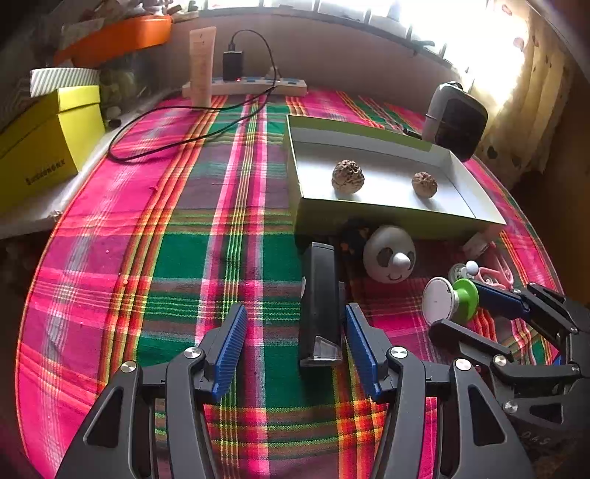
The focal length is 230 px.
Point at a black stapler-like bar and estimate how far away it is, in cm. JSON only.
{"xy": [320, 302], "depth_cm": 10.9}
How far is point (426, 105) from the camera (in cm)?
52.2
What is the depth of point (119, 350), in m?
0.097
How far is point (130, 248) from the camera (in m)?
0.138
